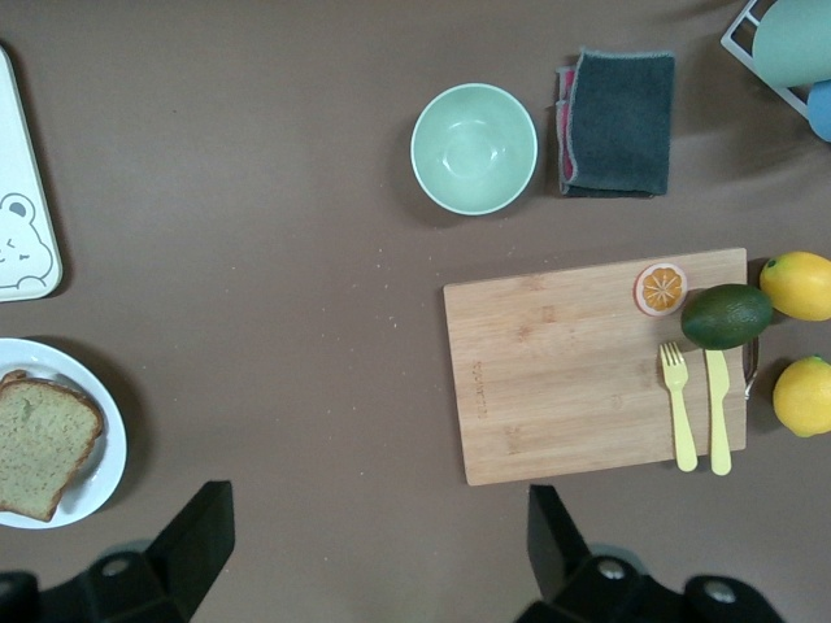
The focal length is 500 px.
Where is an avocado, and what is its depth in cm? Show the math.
Location: (725, 314)
Edges: (727, 284), (727, 348)
Span in the image = 348 - 284 = 64 px
Actual span ≈ 6.5 cm
Depth = focal length · actual span / span in the image = 500 · 6.5 / 64 = 50.8 cm
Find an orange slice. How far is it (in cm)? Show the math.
Location: (662, 284)
Edges: (661, 262), (661, 316)
Span in the image = 316 - 262 = 54 px
Actual span ≈ 5.8 cm
Depth = focal length · actual span / span in the image = 500 · 5.8 / 54 = 53.7 cm
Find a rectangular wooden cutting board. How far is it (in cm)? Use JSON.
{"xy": [561, 392], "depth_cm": 56.7}
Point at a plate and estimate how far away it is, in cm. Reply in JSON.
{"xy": [94, 483], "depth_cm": 56.7}
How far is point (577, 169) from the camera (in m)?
0.492
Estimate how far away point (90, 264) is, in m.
0.543
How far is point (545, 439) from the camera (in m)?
0.577
